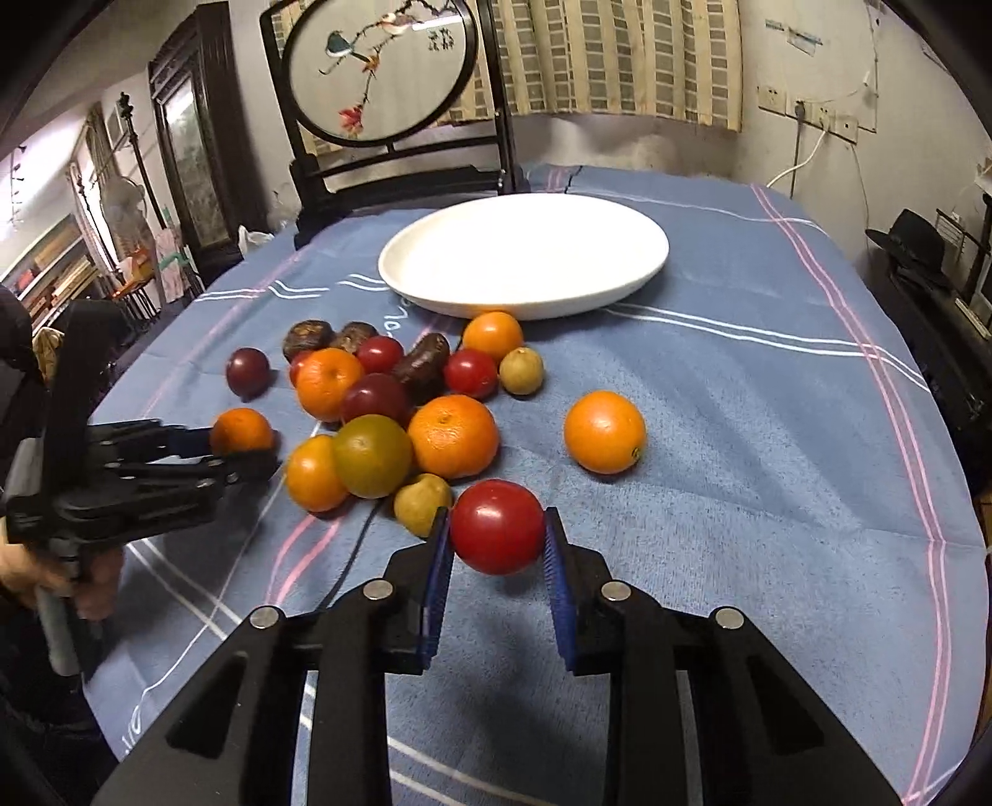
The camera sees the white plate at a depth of 34 centimeters.
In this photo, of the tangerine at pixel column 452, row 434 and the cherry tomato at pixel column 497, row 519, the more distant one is the tangerine.
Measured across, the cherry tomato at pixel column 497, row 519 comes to 3 centimeters.
